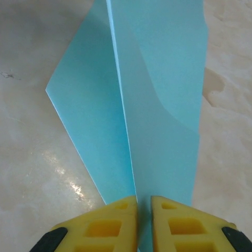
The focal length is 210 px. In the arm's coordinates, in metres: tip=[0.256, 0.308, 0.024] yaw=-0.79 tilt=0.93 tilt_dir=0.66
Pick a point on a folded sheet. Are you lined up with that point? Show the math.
Folded sheet: pixel (155, 105)
Spot straight below the gripper: (140, 209)
Gap right in the image ≈ 0.009 m
Gap up in the image ≈ 0.064 m
Image right, in the arm's axes = (cos(yaw), sin(yaw)) = (cos(-0.79), sin(-0.79)) = (0.704, -0.710)
Image up, in the arm's axes = (-sin(yaw), cos(yaw)) = (0.710, 0.704)
Move = gap right · image right + gap up · image up = 0.009 · (0.704, -0.710) + 0.064 · (0.710, 0.704) = (0.052, 0.039) m
New position = tip + move = (0.256, 0.308) + (0.052, 0.039) = (0.308, 0.347) m
Length of the move = √(0.052² + 0.039²) = 0.065 m
Lined up (within 0.02 m)? 0.065 ≥ 0.02, so no
